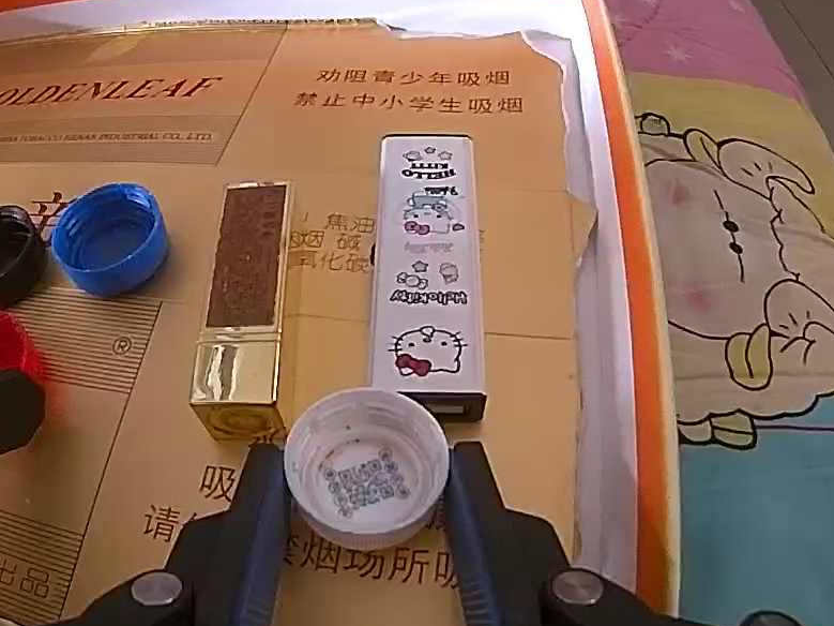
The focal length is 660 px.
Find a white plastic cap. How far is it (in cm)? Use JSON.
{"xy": [367, 466], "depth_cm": 12.0}
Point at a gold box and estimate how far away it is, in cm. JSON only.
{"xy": [246, 316], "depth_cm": 13.7}
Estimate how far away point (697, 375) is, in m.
0.143
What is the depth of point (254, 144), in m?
0.196
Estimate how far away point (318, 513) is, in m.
0.112
